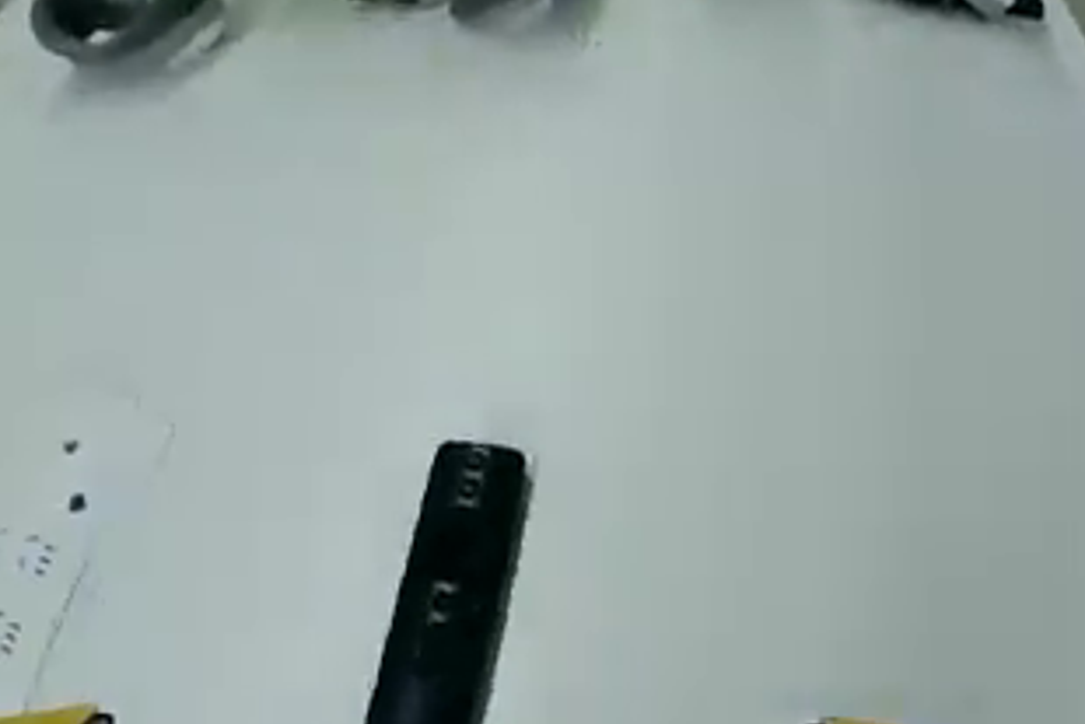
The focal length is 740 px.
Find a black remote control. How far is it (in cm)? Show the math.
Pixel: (442, 631)
Edge pixels: (392, 621), (497, 648)
Apparent span = √((497 - 392)² + (648 - 621)²) = 108 px
Real span ≈ 4.0 cm
Distance from the camera = focal length · real span / apparent span = 740 · 4.0 / 108 = 27.4 cm
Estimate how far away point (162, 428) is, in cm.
33.8
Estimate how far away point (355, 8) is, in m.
0.528
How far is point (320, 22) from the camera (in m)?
0.524
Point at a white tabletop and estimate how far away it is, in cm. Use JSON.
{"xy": [817, 330], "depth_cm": 31.5}
